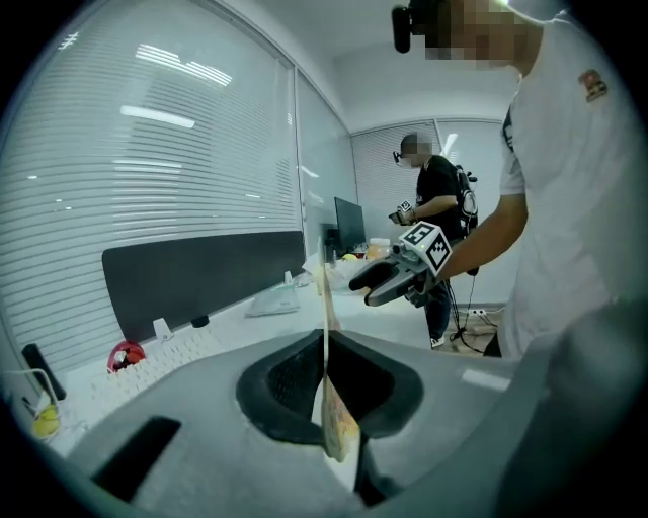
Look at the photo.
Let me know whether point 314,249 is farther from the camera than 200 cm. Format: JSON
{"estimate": false}
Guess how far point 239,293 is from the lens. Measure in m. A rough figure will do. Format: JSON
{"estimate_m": 0.51}
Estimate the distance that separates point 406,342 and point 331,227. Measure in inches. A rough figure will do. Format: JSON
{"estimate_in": 44}
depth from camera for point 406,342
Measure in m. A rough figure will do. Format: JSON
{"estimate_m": 0.28}
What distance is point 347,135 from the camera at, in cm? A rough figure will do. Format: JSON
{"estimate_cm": 172}
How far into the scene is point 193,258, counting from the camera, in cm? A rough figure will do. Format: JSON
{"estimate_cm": 37}
